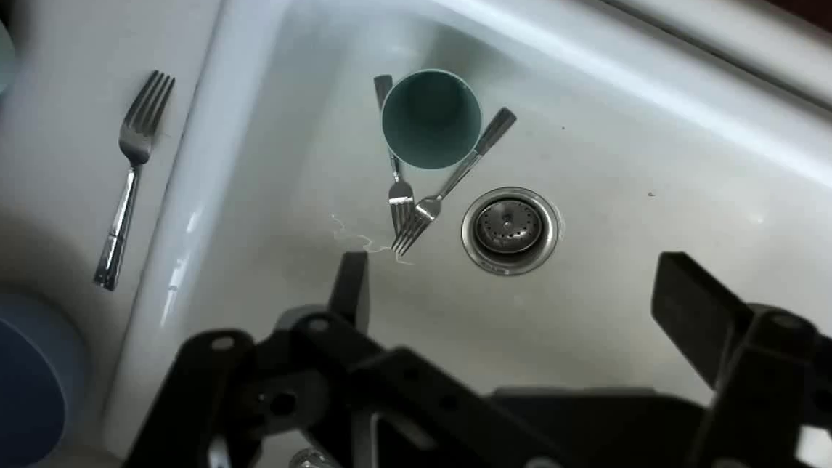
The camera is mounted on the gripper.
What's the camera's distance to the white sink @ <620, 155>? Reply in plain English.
The white sink @ <620, 155> lies at roughly 59.5 cm from the camera.
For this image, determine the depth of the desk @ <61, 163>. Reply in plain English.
The desk @ <61, 163> appears at a camera distance of 44.4 cm.
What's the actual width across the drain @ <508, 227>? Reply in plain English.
The drain @ <508, 227> measures 11.7 cm across.
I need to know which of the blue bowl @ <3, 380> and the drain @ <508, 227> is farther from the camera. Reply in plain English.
Between the blue bowl @ <3, 380> and the drain @ <508, 227>, the object deeper in the scene is the drain.
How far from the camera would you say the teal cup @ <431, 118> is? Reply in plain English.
The camera sees the teal cup @ <431, 118> at a depth of 56.1 cm.
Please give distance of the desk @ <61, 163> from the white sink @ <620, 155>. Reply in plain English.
A straight line from the desk @ <61, 163> to the white sink @ <620, 155> would be 54.6 cm long.
